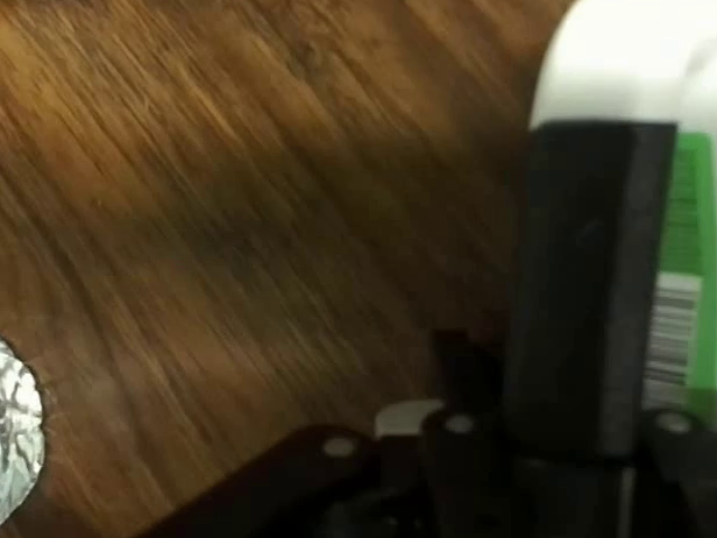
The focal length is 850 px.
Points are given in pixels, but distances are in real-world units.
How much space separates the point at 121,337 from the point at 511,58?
0.126m

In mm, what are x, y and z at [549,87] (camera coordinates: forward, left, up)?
(124, -27, 26)

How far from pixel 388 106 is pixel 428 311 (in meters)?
0.049

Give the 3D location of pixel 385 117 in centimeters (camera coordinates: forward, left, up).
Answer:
(20.0, -0.6, 3.6)

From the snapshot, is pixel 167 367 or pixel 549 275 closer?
pixel 549 275

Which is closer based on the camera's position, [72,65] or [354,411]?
[354,411]

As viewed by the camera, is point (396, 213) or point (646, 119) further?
point (396, 213)

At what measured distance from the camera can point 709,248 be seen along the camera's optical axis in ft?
0.465

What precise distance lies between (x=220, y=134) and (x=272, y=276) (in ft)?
0.128

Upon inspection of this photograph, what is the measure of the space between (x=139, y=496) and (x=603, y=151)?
0.554 ft

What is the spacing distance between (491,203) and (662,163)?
0.246 feet

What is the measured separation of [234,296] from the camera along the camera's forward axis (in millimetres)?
219

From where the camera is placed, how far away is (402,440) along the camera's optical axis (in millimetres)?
127

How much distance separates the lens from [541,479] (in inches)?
4.75

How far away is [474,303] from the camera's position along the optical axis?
7.67 inches

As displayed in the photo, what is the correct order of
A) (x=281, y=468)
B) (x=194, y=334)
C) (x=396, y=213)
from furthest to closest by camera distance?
1. (x=194, y=334)
2. (x=396, y=213)
3. (x=281, y=468)

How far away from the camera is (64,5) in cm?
23.4

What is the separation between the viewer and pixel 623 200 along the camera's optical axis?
0.386ft

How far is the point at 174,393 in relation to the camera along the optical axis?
227 mm

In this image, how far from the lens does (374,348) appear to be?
0.671 feet

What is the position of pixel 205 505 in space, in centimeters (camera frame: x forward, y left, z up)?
(10.5, 1.9, -2.9)

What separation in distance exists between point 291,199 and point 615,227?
0.350 feet

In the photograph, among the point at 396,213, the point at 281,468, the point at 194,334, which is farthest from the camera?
the point at 194,334
